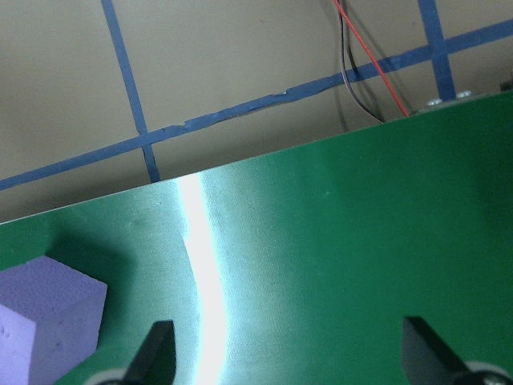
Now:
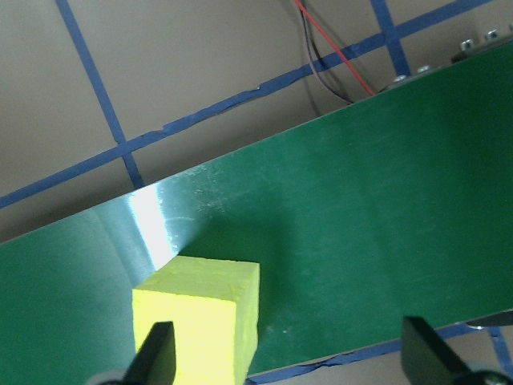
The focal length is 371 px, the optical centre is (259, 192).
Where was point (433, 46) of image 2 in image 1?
[485, 67]
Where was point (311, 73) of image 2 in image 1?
[342, 83]
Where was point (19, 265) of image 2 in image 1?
[27, 244]
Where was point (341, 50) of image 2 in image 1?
[379, 62]
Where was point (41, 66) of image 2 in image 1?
[76, 48]
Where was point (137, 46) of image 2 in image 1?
[168, 38]
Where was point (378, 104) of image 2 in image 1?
[404, 129]
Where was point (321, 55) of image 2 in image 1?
[357, 64]
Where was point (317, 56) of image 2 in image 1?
[352, 65]
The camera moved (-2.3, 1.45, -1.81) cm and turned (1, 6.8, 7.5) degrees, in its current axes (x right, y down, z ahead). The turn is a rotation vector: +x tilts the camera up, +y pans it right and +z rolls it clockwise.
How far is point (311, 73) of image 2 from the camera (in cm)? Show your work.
In image 1: (342, 83)
Lens distortion: small
Corrected for the turn = (342, 83) rotated by (-1, -6.8, -7.5) degrees = (283, 85)
Disparity in x = 283 - 311 = -28 px
Pixels from centre = 283 - 259 = 24 px
Depth = (focal length * move right - pixels from centre * move ahead) / disparity = (371 * (-2.3) - 24 * (-1.81)) / (-28) = (-853.3 - (-43.44)) / (-28) = -809.86 / (-28) = 28.9 cm
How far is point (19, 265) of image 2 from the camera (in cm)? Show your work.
In image 1: (27, 244)
Lens distortion: small
Corrected for the turn = (27, 244) rotated by (-1, -6.8, -7.5) degrees = (-30, 291)
Disparity in x = -30 - 19 = -49 px
Pixels from centre = -30 - 259 = -289 px
Depth = (focal length * move right - pixels from centre * move ahead) / disparity = (371 * (-2.3) - (-289) * (-1.81)) / (-49) = (-853.3 - 523.09) / (-49) = -1376.39 / (-49) = 28.1 cm
